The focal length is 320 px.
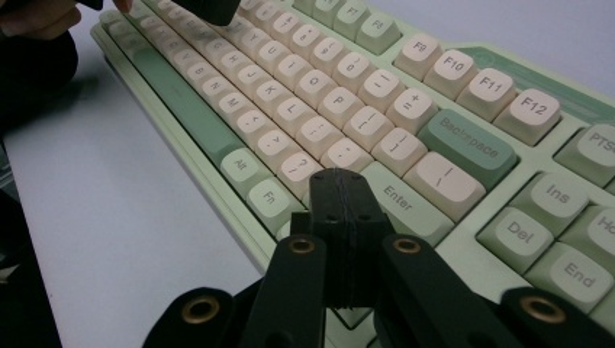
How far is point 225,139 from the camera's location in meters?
0.16

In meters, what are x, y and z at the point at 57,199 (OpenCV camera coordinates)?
(-0.155, 0.016, 0.194)

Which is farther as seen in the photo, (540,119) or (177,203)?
(177,203)

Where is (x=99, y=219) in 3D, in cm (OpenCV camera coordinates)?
(-12.0, 2.7, 18.1)

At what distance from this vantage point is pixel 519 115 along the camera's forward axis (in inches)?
4.94

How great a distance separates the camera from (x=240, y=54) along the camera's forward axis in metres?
0.19

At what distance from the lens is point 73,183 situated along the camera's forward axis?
0.20m

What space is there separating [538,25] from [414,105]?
0.427 feet

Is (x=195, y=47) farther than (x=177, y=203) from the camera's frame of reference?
Yes

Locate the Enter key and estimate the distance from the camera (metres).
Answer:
(402, 199), 0.124 metres

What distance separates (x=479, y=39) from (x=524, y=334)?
0.658 ft

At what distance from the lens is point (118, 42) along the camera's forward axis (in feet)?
0.74

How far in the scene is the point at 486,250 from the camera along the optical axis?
113 mm

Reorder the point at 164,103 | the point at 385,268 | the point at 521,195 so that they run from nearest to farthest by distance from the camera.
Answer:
the point at 385,268 < the point at 521,195 < the point at 164,103

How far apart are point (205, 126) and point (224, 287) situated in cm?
8.1

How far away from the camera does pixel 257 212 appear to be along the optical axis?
0.14 m

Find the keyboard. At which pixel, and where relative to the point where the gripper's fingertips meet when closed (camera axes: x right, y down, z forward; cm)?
(363, 93), offset (1.8, -4.5, 4.0)

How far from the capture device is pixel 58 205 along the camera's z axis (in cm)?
19.1

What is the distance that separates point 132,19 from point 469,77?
0.23 meters
